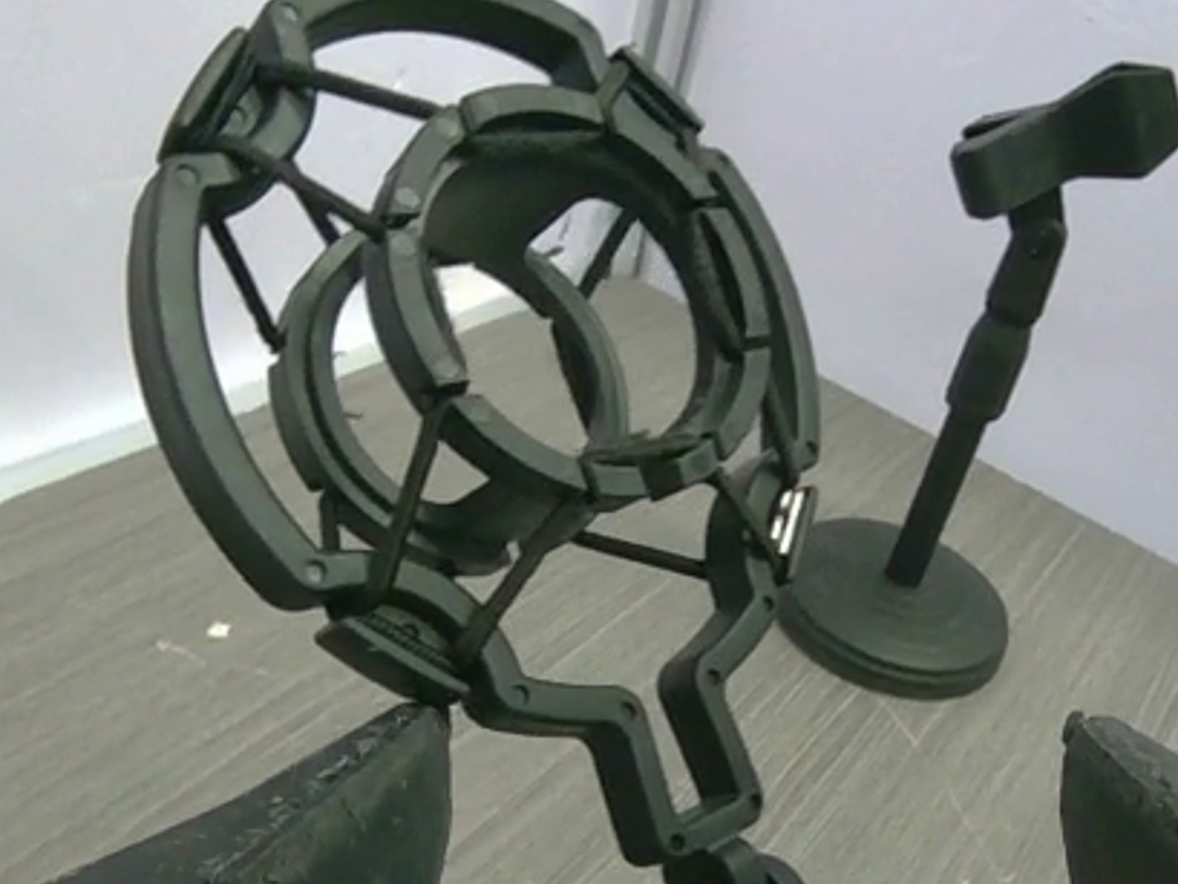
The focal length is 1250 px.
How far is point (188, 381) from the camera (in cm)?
12.7
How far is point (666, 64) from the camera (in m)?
0.720
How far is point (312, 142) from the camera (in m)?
0.553
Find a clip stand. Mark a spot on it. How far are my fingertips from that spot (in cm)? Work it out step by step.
Where the fingertips would meet: pixel (753, 736), depth ≈ 14.9 cm
Clip stand: pixel (897, 620), depth ≈ 52.8 cm
Ahead = object depth - fingertip depth = 52.8 - 14.9 = 37.9 cm
Right of the fingertips ≈ 5.5 cm
Down from the fingertips ≈ -0.4 cm
Distance = sqrt(ahead^2 + right^2 + down^2) = sqrt(37.9^2 + 5.5^2 + (-0.4)^2) = 38.3 cm
